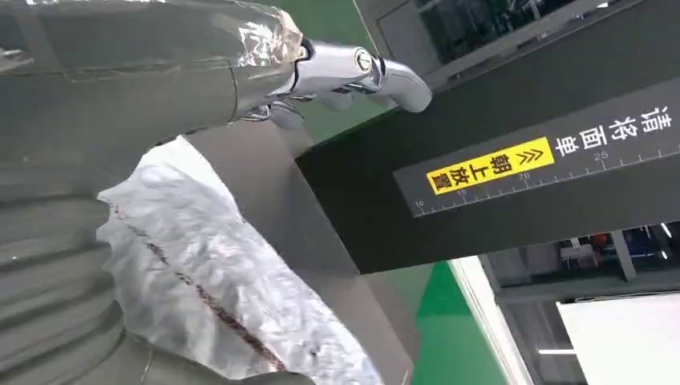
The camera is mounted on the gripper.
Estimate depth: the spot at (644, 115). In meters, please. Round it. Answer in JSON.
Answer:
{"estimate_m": 0.19}
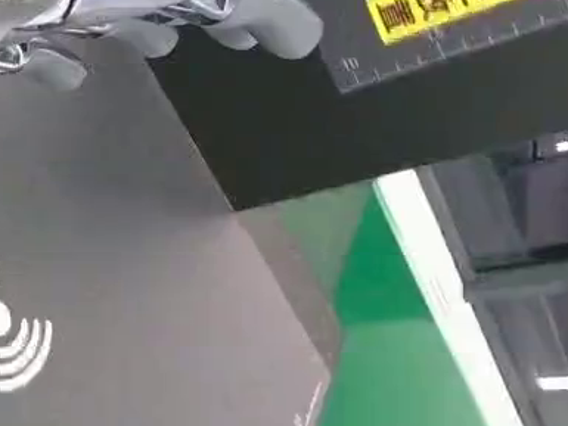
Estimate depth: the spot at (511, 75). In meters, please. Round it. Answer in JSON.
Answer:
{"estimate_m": 0.27}
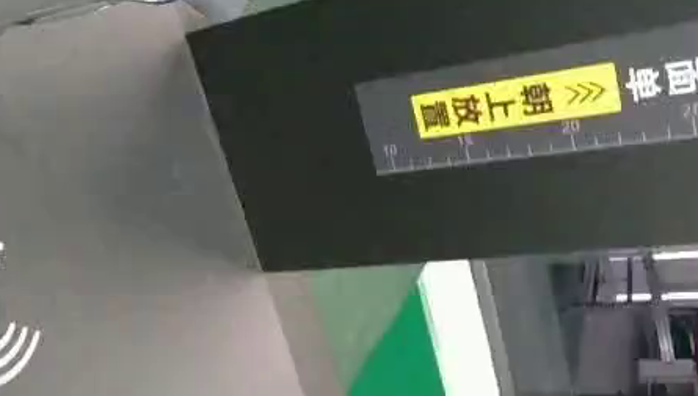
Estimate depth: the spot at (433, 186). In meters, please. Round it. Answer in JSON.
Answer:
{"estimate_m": 0.31}
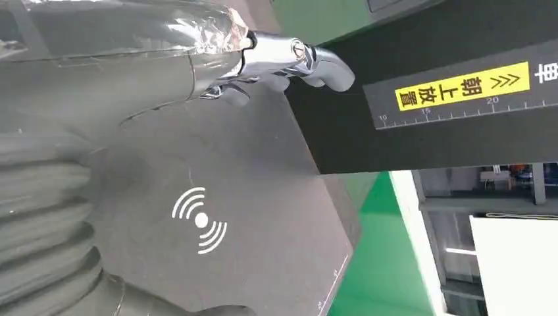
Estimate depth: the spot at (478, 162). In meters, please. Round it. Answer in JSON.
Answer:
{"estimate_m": 0.23}
